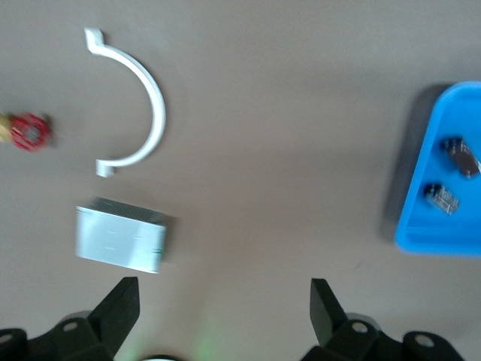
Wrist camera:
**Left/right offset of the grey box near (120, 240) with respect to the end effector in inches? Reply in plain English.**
Should be 7.3 in to the left.

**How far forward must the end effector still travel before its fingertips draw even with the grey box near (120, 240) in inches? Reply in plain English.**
Still 11.6 in.

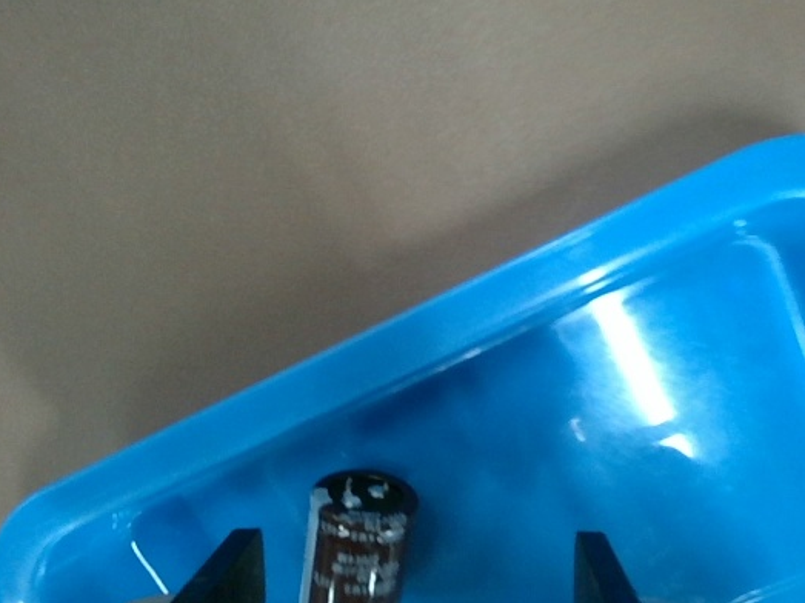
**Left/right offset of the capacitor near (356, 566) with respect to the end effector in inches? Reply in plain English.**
Should be 0.6 in to the left.

